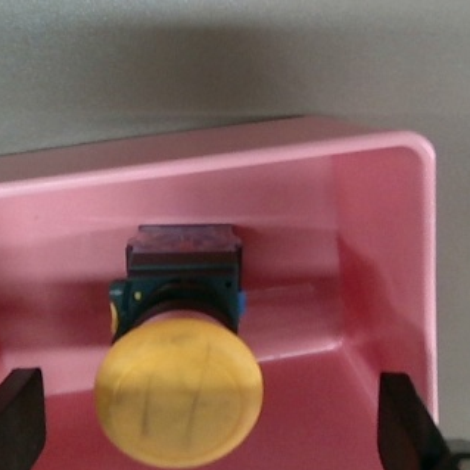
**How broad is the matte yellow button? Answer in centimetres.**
3.7 cm

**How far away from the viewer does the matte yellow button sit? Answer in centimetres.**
12.6 cm

